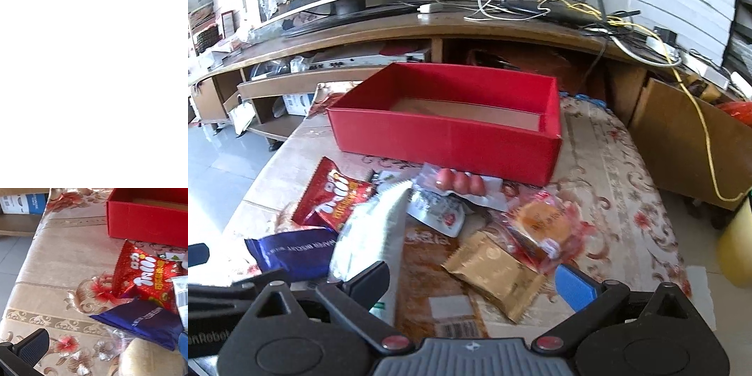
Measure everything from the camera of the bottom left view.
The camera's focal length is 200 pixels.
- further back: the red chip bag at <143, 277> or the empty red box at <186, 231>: empty red box
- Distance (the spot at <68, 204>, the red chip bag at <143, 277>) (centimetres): 28.8
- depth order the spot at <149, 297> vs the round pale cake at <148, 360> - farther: spot at <149, 297>
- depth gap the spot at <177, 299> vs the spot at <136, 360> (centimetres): 3.7
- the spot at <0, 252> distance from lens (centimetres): 81.1
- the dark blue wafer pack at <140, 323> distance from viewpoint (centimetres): 17.1
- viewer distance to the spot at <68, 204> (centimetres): 44.0
